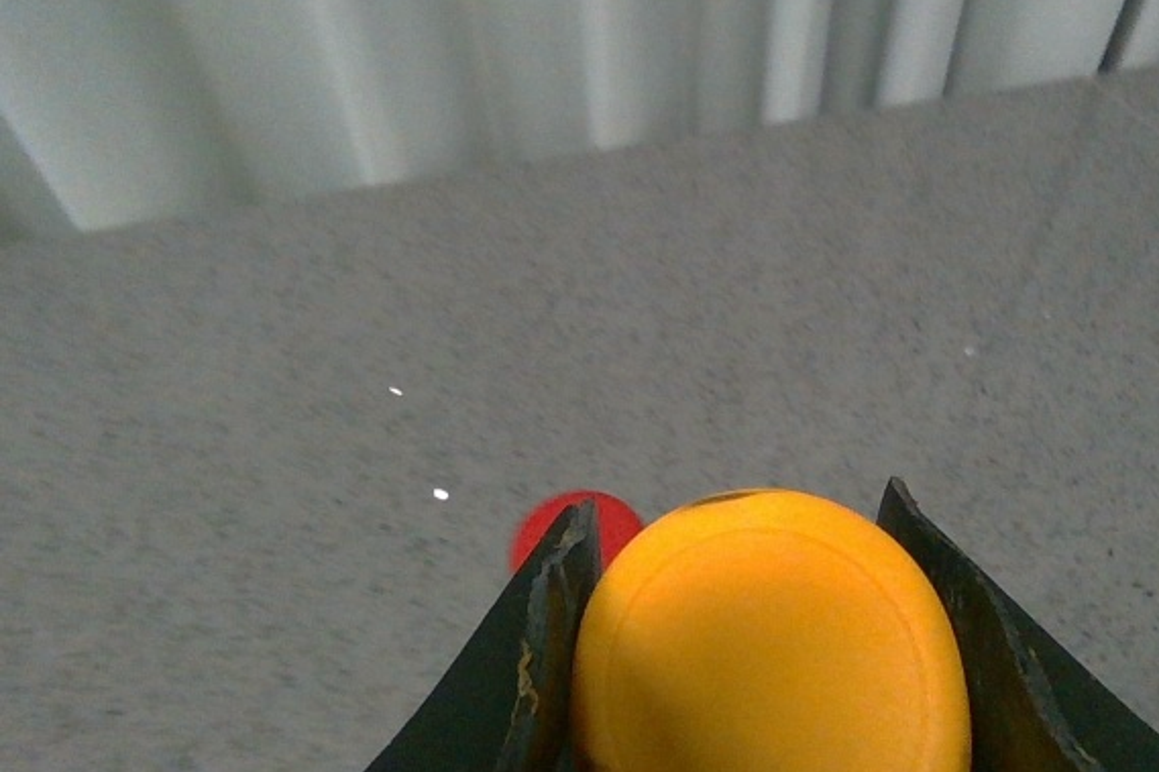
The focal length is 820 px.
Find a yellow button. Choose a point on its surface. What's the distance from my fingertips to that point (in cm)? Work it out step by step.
Where the fingertips would meet: at (733, 495), depth ≈ 10.2 cm
Yellow button: at (770, 677), depth ≈ 7.4 cm
Forward = object depth − fingertip depth = 7.4 − 10.2 = -2.8 cm
Right of the fingertips ≈ 0.1 cm
Down from the fingertips ≈ 1.2 cm
Distance = √(forward² + right² + down²) = √((-2.8)² + 0.1² + 1.2²) = 3.0 cm
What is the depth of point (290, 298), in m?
0.41
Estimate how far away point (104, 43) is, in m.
0.41
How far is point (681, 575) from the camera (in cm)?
8.0
